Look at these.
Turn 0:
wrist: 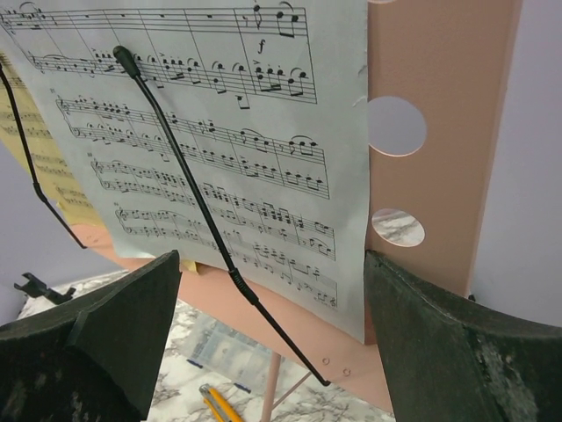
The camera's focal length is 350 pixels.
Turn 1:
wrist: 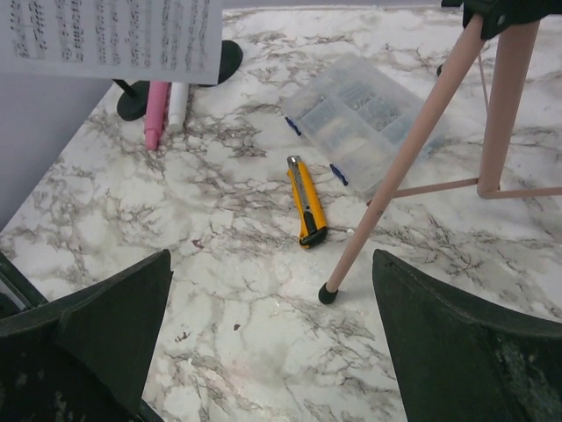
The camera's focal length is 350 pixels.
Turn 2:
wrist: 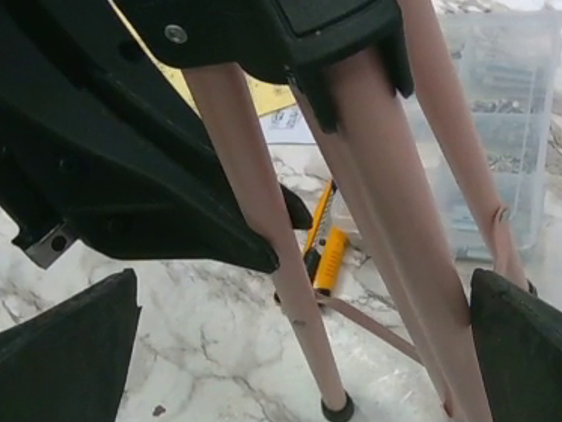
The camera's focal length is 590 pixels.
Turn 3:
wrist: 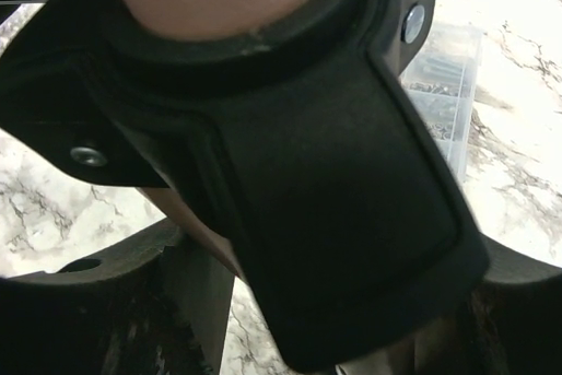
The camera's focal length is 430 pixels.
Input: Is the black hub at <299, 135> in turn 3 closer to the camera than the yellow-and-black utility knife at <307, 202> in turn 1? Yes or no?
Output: Yes
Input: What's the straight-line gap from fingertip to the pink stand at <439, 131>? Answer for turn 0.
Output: 8.4 cm
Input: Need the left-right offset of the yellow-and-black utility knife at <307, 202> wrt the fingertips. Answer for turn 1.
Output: 3.8 cm to the right
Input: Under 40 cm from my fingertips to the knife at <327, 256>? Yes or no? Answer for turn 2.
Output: Yes
